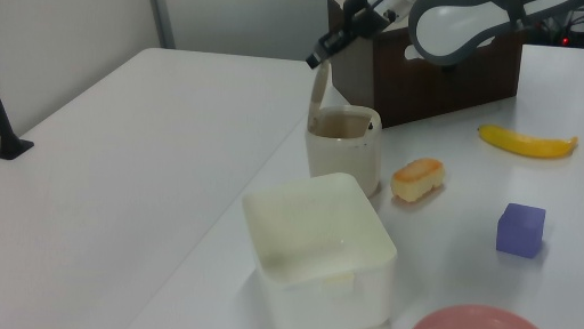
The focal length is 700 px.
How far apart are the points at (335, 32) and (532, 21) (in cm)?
32.7
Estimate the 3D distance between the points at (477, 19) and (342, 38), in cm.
25.8
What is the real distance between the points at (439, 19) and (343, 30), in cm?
21.7
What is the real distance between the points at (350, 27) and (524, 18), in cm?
29.5
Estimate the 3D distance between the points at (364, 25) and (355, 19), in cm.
1.7
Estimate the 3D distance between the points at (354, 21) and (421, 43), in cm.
16.9
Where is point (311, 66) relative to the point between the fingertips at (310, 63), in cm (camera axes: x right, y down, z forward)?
0.2, 0.9, -1.4
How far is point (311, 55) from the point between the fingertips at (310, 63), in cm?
2.1
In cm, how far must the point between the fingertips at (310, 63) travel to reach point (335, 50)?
7.2
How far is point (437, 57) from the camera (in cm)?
95.5
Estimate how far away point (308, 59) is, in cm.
118.4
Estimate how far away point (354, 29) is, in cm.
108.7
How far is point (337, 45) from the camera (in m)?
1.127
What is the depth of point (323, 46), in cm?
110.3
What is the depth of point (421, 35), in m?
0.943
